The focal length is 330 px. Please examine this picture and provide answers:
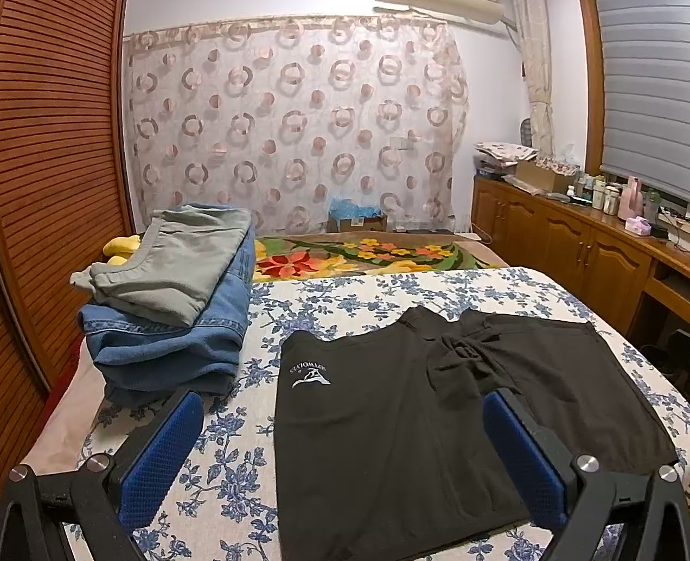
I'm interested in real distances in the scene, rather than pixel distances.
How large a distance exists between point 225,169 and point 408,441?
202.0cm

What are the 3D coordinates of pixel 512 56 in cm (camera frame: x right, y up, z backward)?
(121.3, 165.2, -181.3)

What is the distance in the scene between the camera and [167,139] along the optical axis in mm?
1753

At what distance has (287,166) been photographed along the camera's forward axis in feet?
6.50

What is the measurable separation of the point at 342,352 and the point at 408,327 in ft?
0.29

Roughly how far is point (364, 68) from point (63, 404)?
7.166 ft

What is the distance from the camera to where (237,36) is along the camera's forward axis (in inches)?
61.99

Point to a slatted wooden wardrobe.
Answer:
(25, 206)

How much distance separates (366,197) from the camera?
213.3 cm

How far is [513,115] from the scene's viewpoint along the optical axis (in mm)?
2010

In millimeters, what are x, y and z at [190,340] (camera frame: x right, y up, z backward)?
(-126, -48, -249)

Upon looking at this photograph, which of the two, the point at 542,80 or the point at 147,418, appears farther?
the point at 542,80

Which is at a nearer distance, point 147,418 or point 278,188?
point 147,418

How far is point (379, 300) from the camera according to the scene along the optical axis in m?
0.46

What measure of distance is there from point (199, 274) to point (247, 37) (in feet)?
6.64

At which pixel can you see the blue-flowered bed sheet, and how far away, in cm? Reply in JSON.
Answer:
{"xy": [242, 478], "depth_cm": 20.9}

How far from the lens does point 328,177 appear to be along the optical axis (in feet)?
6.74

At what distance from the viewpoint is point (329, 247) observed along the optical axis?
140.9 centimetres

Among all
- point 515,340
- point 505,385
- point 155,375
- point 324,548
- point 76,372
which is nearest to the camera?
point 324,548
